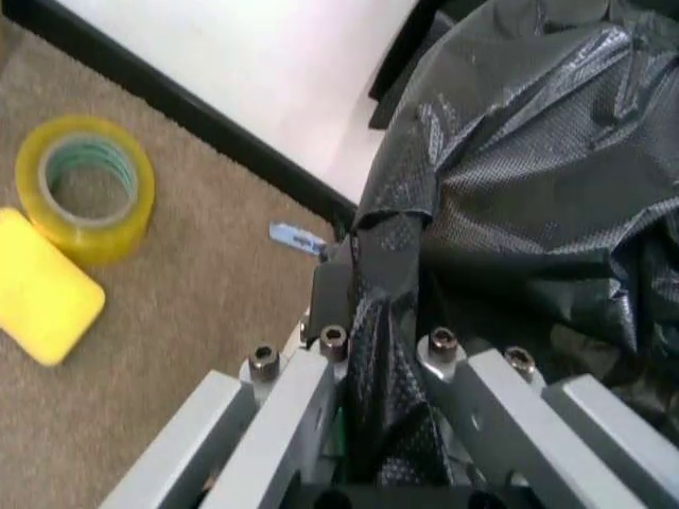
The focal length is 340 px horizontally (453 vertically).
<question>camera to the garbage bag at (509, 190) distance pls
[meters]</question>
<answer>From the viewpoint of this photo, the garbage bag at (509, 190) is 0.131 meters away.</answer>
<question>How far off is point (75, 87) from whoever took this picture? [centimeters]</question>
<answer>The distance between the lens and point (75, 87) is 41.8 centimeters.</answer>
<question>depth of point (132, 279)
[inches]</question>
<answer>The distance between the lens and point (132, 279) is 15.5 inches.</answer>
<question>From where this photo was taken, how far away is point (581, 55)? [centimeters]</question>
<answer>The z-distance from the camera to point (581, 55) is 12.4 centimeters.</answer>
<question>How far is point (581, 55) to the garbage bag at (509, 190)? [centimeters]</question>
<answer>distance from point (581, 55) to the garbage bag at (509, 190) is roughly 4.3 centimeters</answer>
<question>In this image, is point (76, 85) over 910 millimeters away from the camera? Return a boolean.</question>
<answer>False</answer>
